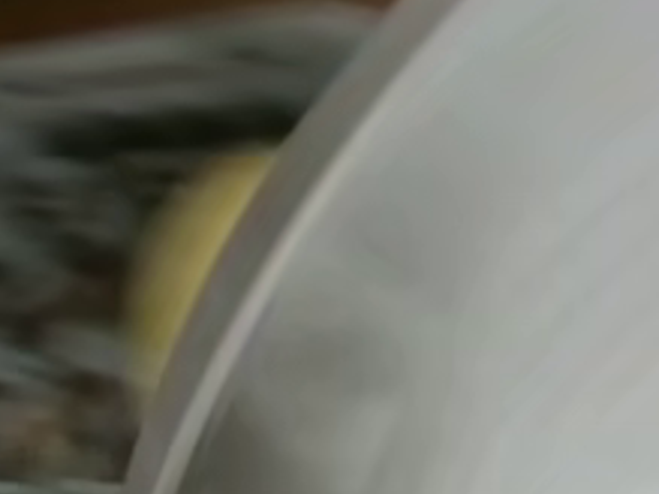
The camera sees point (582, 477) at a depth of 5.5 in.
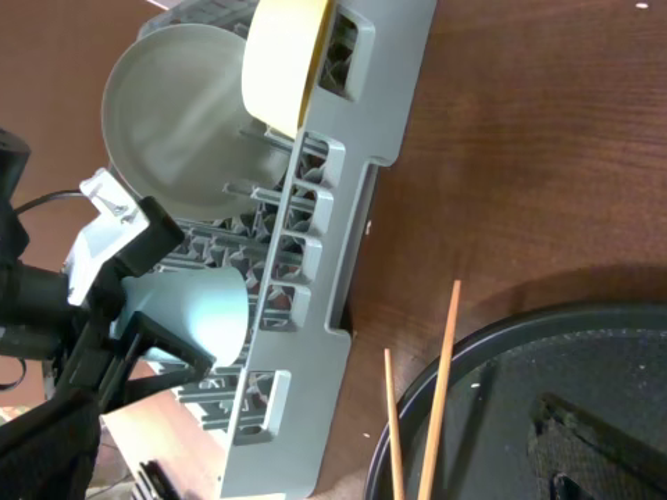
The camera sees point (267, 395) at a depth of 14.5 in.
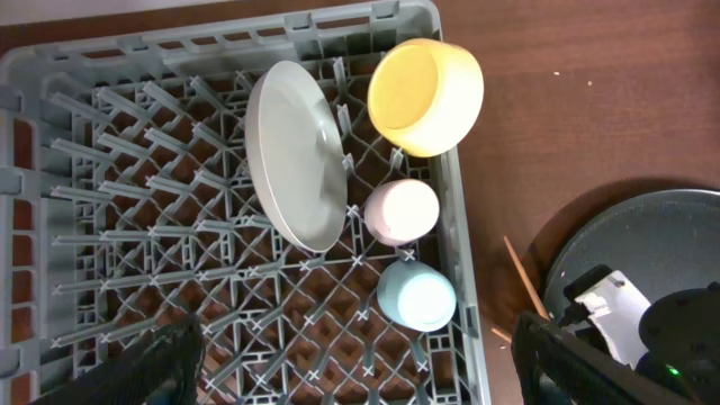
The camera sees point (368, 371) at a depth of 14.4 in.
